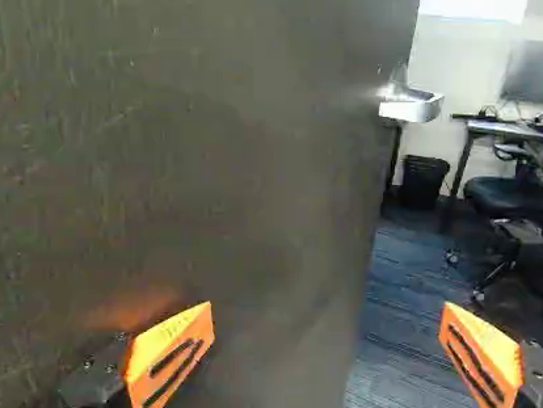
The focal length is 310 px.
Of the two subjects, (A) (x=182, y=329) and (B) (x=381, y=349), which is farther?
(B) (x=381, y=349)

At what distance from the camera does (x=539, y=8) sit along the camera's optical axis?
195.3cm

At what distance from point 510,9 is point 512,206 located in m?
1.612

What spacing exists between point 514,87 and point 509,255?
50.69 inches

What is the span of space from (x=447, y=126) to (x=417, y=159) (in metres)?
0.344

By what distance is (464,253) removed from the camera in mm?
1877

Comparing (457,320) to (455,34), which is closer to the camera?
(457,320)

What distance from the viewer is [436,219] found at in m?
2.338

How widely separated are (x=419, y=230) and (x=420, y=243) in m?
0.193

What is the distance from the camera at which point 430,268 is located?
5.665 feet

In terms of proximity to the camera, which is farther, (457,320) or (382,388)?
(382,388)

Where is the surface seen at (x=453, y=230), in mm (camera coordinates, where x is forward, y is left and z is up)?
(2171, -1356, -192)

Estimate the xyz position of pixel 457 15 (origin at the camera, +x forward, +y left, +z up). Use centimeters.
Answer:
(222.0, -132.7, 135.0)

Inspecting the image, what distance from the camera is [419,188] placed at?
2.489 metres

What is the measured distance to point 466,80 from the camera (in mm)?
2298

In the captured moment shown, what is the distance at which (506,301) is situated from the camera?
1.440 m

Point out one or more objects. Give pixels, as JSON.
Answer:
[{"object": "door", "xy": [213, 109]}]

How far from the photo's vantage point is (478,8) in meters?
2.134
